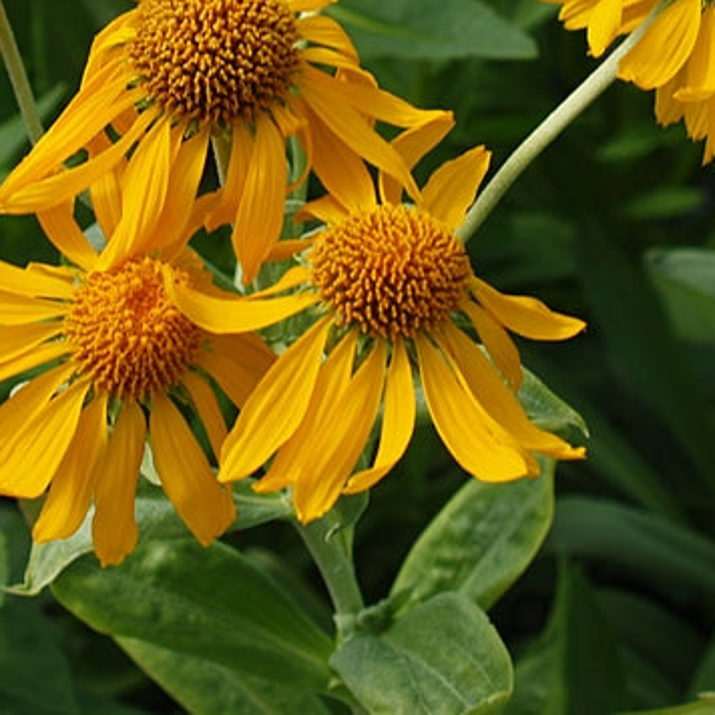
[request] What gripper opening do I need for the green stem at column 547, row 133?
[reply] about 0.003 m
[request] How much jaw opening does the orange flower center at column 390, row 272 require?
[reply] about 0.023 m
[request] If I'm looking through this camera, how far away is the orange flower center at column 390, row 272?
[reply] about 0.376 m
